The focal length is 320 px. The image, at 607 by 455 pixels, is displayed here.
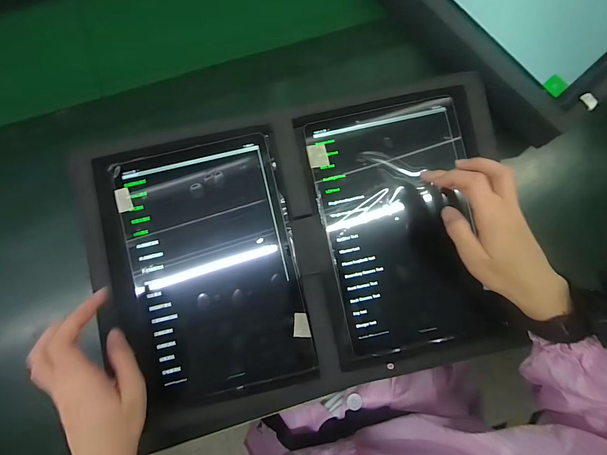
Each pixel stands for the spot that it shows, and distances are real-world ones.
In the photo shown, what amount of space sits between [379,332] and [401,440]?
0.098 metres

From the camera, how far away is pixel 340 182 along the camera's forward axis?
346 millimetres

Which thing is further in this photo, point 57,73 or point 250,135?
point 57,73

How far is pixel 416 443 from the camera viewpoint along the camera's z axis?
0.939ft

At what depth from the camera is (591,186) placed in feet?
1.283

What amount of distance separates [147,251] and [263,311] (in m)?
0.137

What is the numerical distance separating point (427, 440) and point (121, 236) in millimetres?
357

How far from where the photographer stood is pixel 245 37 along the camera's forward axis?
0.500 metres

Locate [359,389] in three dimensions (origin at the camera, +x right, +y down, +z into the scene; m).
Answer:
(0.075, 0.214, 0.416)

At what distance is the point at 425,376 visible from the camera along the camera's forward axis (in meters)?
0.425

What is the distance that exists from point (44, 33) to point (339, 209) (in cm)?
80.1

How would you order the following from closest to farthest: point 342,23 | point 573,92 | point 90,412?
1. point 90,412
2. point 573,92
3. point 342,23

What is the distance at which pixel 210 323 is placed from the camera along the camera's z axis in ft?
1.095

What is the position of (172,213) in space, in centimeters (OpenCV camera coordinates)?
(-14.0, -1.5, 34.5)

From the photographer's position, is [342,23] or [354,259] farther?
[342,23]

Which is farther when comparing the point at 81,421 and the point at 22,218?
the point at 22,218

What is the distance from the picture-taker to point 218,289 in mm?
337

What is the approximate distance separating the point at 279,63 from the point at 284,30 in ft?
0.650

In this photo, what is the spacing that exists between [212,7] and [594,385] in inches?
24.26

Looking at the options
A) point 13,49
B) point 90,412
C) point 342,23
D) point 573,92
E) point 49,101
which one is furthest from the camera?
point 49,101

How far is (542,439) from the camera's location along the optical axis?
0.241 m

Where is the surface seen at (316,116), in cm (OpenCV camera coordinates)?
(1.5, -11.9, 34.5)

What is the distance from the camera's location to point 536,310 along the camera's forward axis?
0.259 m
